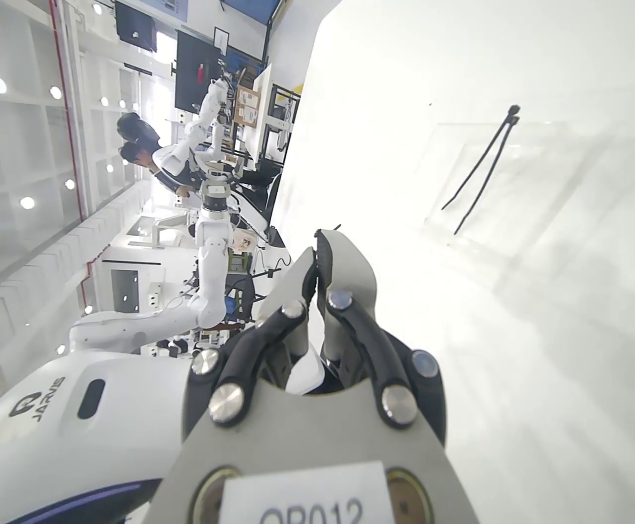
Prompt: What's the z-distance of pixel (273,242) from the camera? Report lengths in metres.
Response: 2.170 m

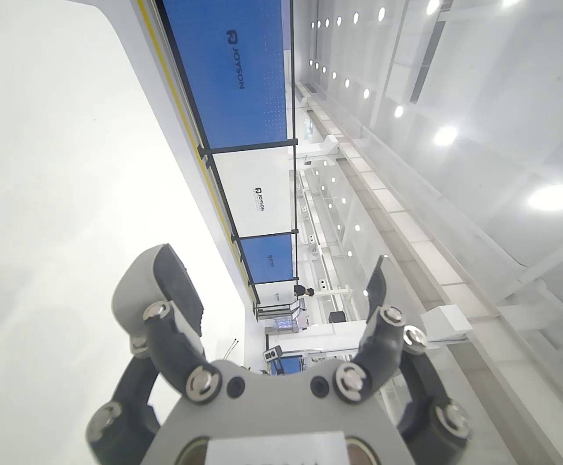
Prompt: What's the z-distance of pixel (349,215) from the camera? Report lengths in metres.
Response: 6.284 m

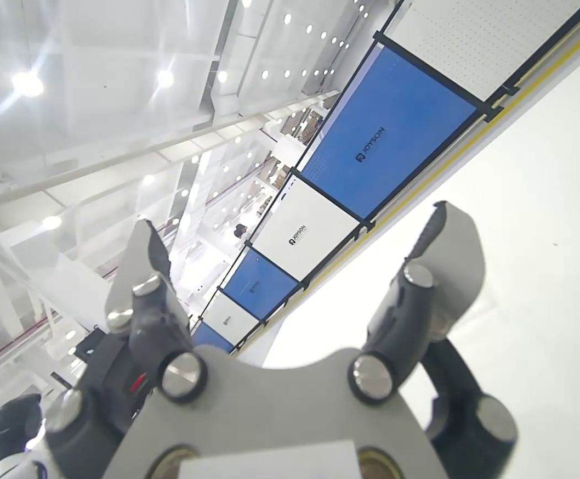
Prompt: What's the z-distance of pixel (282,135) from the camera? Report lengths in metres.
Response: 9.680 m

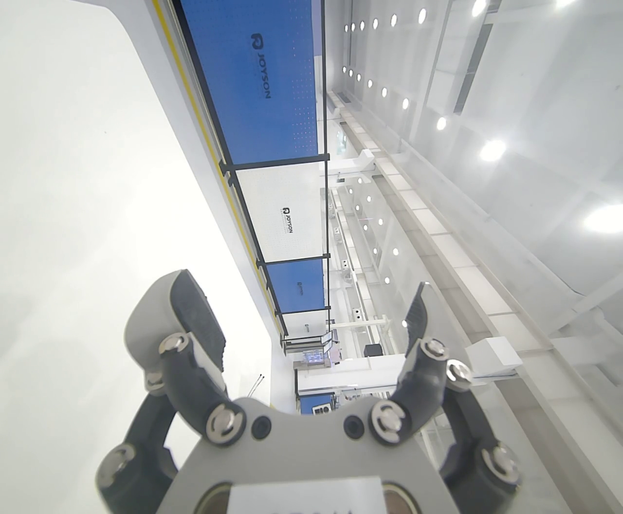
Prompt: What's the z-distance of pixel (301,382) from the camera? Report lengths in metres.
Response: 4.529 m

